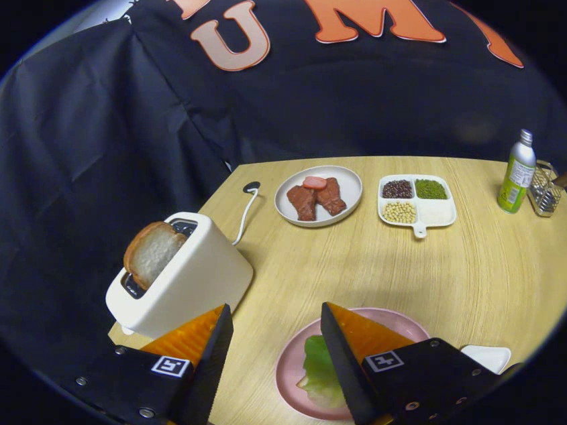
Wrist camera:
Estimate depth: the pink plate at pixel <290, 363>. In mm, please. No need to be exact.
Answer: Approx. 224 millimeters
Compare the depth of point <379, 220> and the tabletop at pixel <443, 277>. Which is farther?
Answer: Point <379, 220>
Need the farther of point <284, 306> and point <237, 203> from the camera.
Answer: Point <237, 203>
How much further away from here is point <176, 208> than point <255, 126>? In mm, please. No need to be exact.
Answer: Approx. 137 millimeters
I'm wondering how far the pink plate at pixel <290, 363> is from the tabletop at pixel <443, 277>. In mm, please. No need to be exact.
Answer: Approx. 268 millimeters
